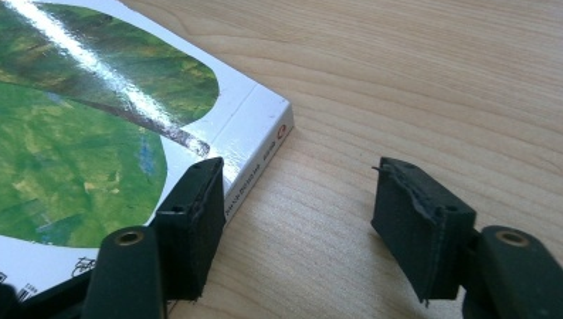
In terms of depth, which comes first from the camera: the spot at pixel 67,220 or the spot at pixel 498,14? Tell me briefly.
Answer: The spot at pixel 67,220 sits closer.
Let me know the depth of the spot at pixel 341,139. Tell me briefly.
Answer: That's 13.1 centimeters.
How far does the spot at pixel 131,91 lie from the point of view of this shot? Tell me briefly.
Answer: Depth: 13.1 centimeters.
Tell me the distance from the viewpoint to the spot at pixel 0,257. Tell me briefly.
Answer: About 9.1 centimeters.
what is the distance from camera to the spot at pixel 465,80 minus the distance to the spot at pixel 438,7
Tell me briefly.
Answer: Estimated -2.3 centimeters.
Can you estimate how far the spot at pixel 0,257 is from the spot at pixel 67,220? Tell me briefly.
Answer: That's roughly 2.1 centimeters.
